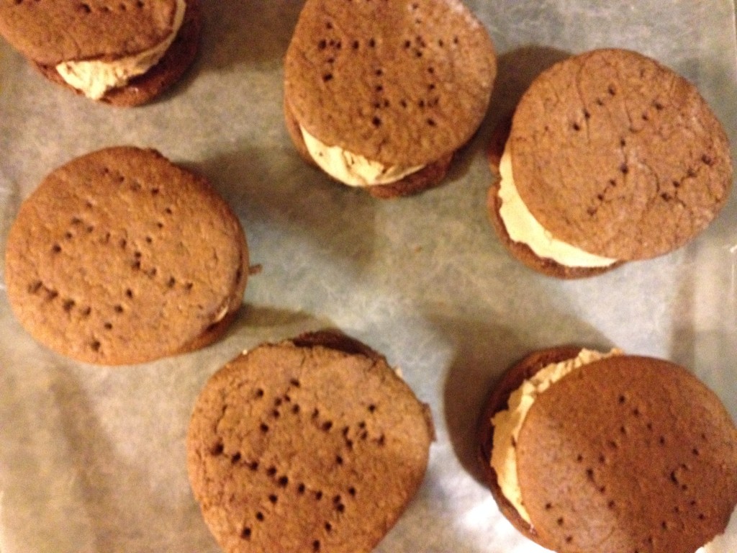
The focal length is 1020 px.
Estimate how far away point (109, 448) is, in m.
0.34
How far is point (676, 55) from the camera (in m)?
0.36
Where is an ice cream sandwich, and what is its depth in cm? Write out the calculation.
Pixel: (124, 259)
Edges: (5, 257), (246, 262)
Span in pixels = √((246 - 5)² + (262 - 257)²) = 241 px
True span ≈ 7.4 cm
Depth = focal length · true span / span in pixels = 1020 · 7.4 / 241 = 31.3 cm
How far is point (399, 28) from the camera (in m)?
0.32
